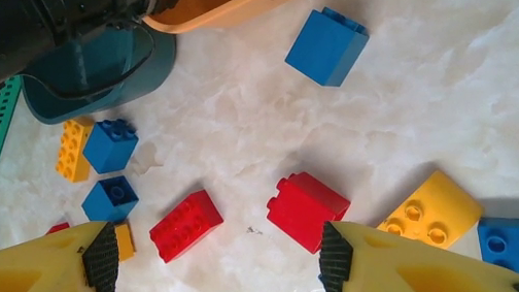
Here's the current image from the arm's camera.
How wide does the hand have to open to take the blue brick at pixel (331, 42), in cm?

4 centimetres

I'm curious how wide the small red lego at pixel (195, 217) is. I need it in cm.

3 centimetres

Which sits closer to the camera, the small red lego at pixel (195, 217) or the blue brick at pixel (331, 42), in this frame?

The blue brick

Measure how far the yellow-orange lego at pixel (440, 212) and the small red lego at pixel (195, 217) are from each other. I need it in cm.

18 centimetres

